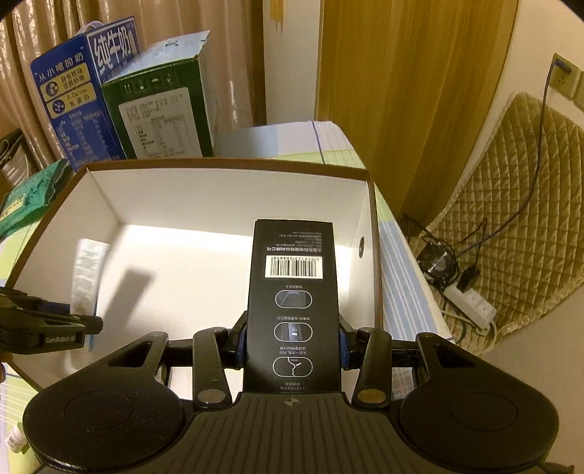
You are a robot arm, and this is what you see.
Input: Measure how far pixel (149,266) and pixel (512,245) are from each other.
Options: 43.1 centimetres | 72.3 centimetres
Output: 72.3 centimetres
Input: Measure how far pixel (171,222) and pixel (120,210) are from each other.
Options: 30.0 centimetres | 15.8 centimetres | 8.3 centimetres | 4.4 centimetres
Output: 8.3 centimetres
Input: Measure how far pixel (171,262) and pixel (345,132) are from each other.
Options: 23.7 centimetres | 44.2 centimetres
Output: 44.2 centimetres
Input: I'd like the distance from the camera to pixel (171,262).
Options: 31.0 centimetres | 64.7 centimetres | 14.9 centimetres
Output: 31.0 centimetres
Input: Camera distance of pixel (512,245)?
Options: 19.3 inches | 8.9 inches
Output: 19.3 inches
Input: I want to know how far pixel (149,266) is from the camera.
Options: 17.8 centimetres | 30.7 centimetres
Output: 30.7 centimetres
